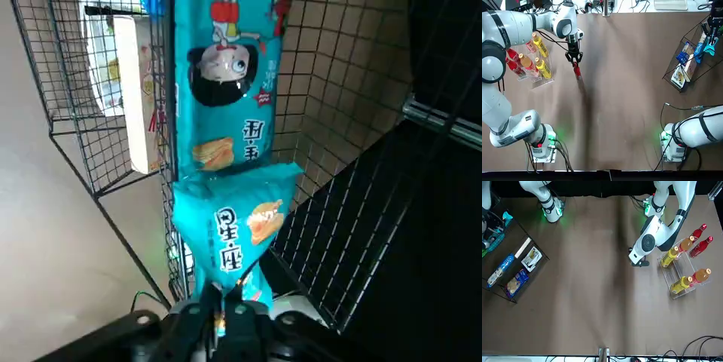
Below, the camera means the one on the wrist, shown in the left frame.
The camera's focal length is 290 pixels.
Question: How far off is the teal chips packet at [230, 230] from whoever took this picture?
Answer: 12.3 cm

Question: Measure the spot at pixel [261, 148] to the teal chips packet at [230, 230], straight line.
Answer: 5.0 cm

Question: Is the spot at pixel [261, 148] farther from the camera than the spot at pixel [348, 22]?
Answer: No

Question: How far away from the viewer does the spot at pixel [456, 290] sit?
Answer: 59.9 cm

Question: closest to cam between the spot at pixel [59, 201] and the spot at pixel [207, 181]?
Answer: The spot at pixel [207, 181]

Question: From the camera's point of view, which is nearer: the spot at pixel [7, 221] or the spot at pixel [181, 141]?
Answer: The spot at pixel [181, 141]

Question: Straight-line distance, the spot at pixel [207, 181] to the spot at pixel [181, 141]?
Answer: 2.3 cm

